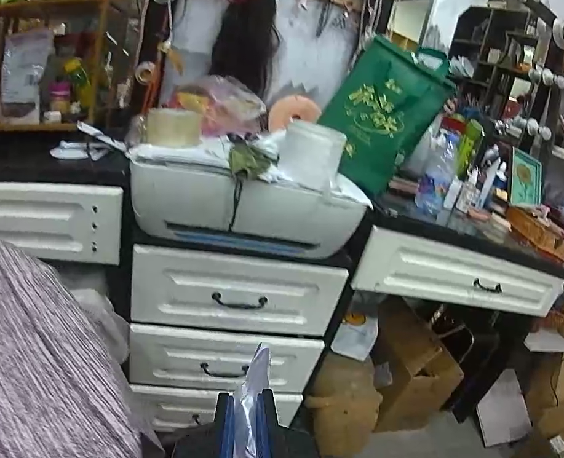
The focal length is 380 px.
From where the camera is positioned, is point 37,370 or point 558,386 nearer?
point 37,370

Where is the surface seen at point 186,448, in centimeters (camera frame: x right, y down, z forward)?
(-2.3, 5.3, 7.9)

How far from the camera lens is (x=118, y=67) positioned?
80.8 cm

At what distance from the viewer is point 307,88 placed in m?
1.012

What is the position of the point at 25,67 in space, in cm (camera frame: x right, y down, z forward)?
(-54.5, -39.7, 64.8)

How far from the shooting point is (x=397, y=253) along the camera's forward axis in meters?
0.783

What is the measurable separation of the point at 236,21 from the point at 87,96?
399 millimetres

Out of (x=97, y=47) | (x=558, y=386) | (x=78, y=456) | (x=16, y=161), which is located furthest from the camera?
(x=558, y=386)

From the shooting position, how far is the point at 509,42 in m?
1.759

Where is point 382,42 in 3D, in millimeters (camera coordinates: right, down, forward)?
(218, -406, 721)

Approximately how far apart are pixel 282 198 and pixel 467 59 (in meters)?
2.227

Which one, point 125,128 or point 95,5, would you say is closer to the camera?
point 95,5

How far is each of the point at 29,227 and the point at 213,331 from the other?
0.432 metres

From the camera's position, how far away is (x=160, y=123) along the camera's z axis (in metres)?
0.628

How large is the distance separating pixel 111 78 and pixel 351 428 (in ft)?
3.637

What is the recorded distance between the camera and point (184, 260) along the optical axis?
68.4cm

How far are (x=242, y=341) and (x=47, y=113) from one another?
0.687m

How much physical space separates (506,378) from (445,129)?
3.806 feet

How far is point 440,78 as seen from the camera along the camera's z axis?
68.9 cm

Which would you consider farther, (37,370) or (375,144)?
(375,144)

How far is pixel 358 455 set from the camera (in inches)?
40.01

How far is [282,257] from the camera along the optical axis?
0.736 metres

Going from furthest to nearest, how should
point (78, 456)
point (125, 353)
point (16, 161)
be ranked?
point (125, 353), point (16, 161), point (78, 456)
